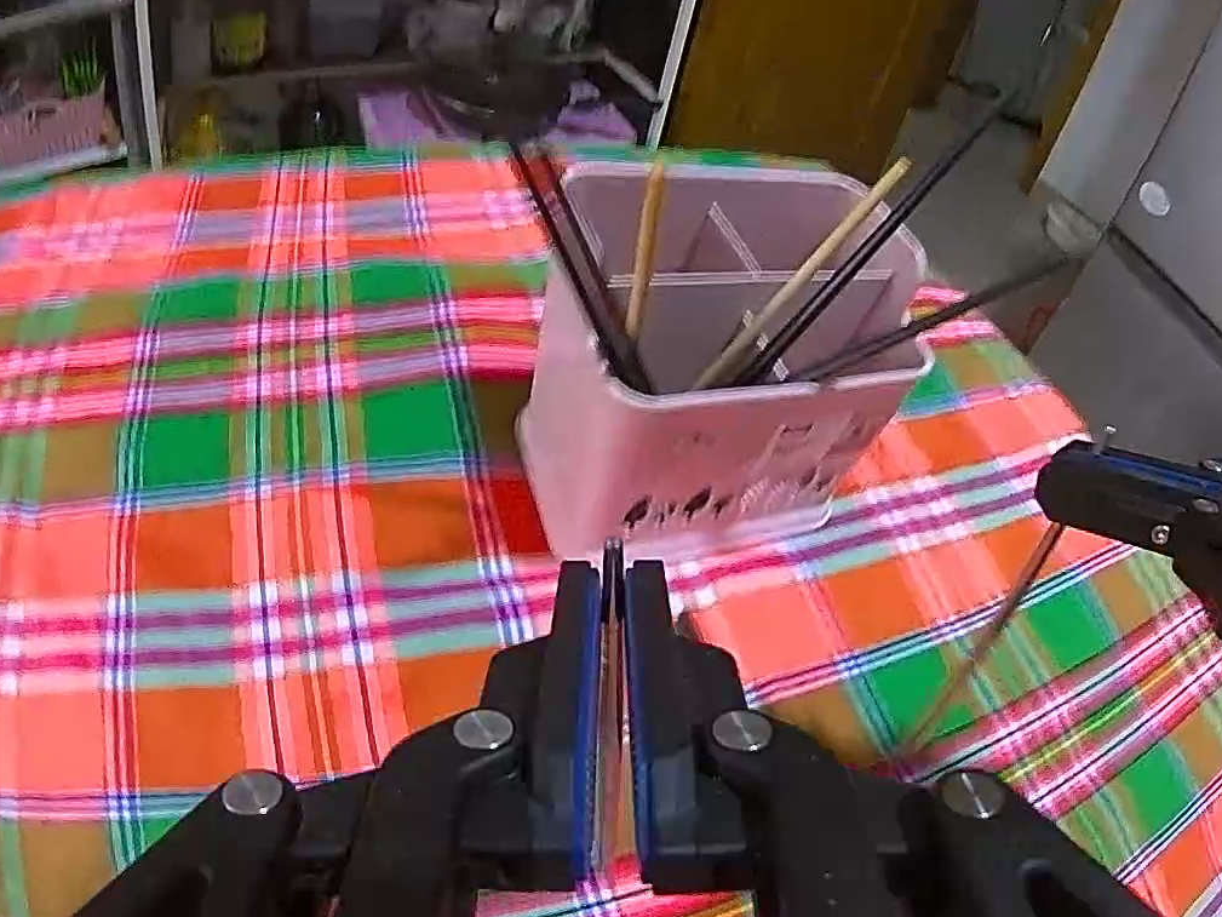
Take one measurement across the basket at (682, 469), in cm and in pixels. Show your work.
Actual size ≈ 17.1 cm
Edges: (721, 168), (727, 547)
Size in the image = sqrt((727 - 721)^2 + (547 - 168)^2) = 379 px
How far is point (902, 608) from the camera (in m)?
0.332
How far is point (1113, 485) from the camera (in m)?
0.157
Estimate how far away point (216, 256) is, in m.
0.412
